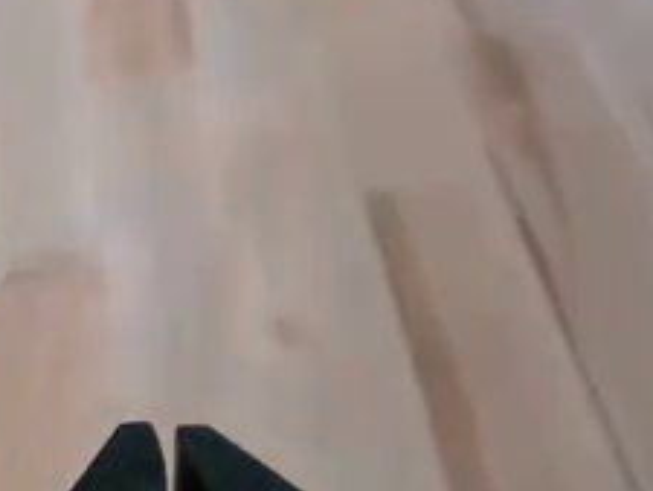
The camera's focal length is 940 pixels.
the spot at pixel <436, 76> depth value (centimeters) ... 35.9
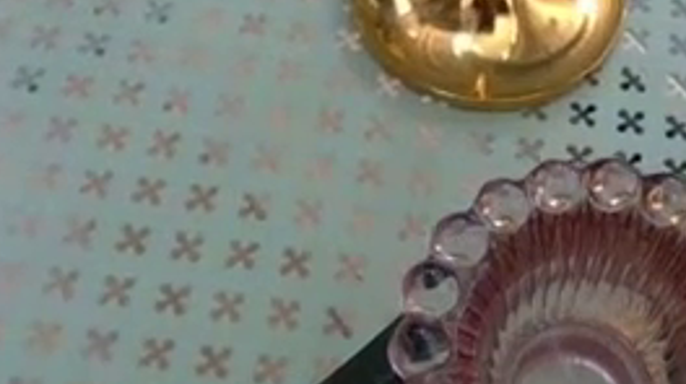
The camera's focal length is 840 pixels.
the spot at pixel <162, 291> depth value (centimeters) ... 18.1
